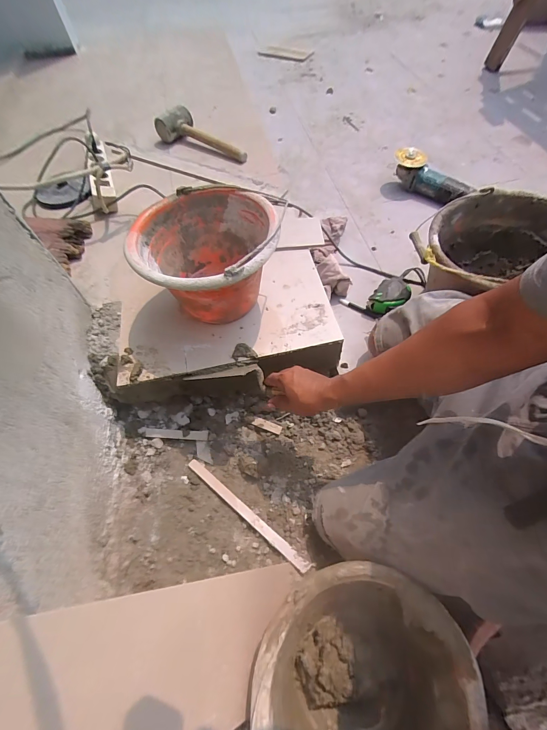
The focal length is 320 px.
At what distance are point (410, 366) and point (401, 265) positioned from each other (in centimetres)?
54.4

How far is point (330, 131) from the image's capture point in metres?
1.18

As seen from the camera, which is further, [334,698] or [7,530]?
[334,698]

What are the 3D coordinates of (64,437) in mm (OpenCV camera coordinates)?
(-320, 111, 490)

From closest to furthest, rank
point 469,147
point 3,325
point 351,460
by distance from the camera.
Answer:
1. point 3,325
2. point 351,460
3. point 469,147

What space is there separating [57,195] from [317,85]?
1.14m

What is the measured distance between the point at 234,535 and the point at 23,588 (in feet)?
1.06

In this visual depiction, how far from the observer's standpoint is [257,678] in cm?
36.8

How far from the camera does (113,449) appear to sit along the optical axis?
0.61 meters

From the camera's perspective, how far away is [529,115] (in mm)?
1172

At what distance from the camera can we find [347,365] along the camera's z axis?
0.68 meters

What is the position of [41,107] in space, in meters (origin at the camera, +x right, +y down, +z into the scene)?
(-0.756, -0.839, 1.043)

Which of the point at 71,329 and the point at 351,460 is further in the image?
the point at 351,460

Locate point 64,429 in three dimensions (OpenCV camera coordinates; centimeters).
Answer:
(-32.1, 9.9, 49.3)

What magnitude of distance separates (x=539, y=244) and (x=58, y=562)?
979 mm

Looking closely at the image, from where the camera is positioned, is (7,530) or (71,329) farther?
(71,329)

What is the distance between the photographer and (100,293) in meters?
0.68

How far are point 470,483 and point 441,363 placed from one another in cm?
16.6

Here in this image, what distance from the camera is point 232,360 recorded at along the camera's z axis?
588mm

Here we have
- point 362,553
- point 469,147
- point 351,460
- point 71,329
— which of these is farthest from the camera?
point 469,147

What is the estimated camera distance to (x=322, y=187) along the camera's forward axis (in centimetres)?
99.6

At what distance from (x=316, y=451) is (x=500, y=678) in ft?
1.30

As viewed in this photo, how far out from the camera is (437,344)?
35.8cm
